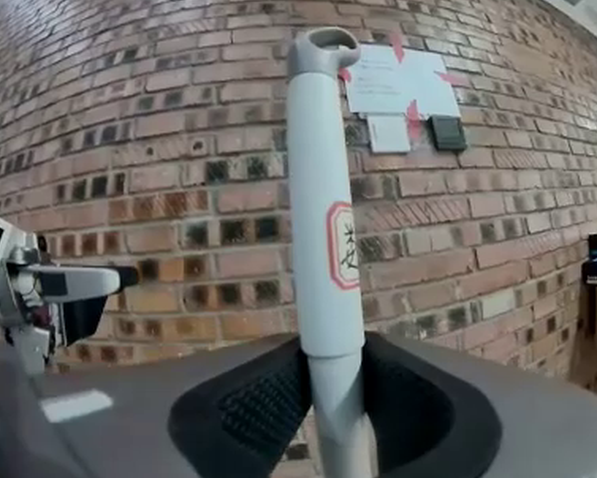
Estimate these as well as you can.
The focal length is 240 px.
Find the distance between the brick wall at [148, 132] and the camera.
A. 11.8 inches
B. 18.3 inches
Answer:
B
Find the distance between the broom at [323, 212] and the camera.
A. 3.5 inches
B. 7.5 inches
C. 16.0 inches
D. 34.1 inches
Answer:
A
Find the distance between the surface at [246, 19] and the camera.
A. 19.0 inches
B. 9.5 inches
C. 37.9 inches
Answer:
A
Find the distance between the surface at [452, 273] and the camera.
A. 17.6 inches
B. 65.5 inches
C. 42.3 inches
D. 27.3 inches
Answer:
A
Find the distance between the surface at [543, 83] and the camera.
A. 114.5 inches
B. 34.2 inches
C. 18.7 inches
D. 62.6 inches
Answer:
C
